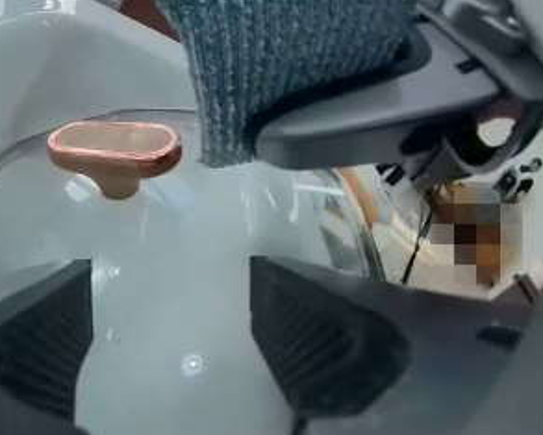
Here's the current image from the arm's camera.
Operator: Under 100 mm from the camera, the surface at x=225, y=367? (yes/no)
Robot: no
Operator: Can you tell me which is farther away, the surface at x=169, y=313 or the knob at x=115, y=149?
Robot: the surface at x=169, y=313
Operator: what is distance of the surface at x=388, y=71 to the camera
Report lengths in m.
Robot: around 0.123 m
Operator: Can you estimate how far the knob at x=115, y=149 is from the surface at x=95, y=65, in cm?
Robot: around 21.2 cm
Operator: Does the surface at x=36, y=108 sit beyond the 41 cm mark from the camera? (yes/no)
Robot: no
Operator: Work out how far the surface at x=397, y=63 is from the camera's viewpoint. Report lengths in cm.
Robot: around 12.4 cm
